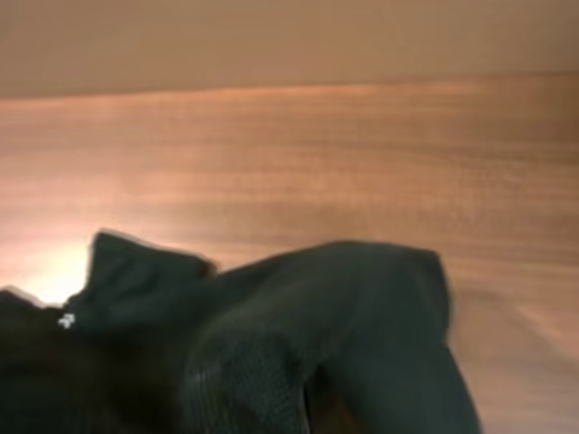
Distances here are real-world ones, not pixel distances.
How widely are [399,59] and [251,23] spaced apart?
0.183 m

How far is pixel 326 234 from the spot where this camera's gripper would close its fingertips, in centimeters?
33.3

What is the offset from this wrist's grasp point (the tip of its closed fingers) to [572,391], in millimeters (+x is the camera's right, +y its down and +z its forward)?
(241, 114, 234)

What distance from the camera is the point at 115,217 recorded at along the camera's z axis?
47.5 centimetres

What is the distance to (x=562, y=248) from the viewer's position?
1.251 feet

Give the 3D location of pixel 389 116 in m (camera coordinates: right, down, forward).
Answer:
(0.123, -0.124, 0.482)

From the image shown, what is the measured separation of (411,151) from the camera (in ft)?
1.495

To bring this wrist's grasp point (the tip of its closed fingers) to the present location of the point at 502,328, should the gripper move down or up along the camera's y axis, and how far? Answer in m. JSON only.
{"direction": "down", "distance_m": 0.069}

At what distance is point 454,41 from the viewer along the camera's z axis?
442 millimetres

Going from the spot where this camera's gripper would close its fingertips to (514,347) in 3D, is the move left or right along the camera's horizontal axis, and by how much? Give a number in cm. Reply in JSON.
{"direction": "right", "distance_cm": 20.3}

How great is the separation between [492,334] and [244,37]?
414mm

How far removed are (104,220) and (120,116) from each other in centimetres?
16.4

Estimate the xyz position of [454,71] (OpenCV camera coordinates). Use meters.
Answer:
(0.205, -0.181, 0.483)

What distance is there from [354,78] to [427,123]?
0.372 ft

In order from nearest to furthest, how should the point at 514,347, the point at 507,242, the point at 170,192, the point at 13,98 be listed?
1. the point at 514,347
2. the point at 507,242
3. the point at 170,192
4. the point at 13,98

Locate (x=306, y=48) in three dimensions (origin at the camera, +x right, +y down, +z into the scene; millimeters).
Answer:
(21, -203, 469)

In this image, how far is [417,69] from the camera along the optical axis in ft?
1.587

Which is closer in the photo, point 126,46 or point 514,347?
point 514,347

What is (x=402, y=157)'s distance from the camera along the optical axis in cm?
45.3

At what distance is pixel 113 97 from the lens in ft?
1.864

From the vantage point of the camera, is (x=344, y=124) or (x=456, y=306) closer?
(x=456, y=306)

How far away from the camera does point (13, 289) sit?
17.78 inches

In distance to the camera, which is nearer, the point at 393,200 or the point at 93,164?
the point at 393,200

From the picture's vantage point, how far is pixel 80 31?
0.473 metres

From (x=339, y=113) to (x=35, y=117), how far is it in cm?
44.6

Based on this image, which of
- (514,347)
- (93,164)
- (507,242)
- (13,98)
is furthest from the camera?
(13,98)

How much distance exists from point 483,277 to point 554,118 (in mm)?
219
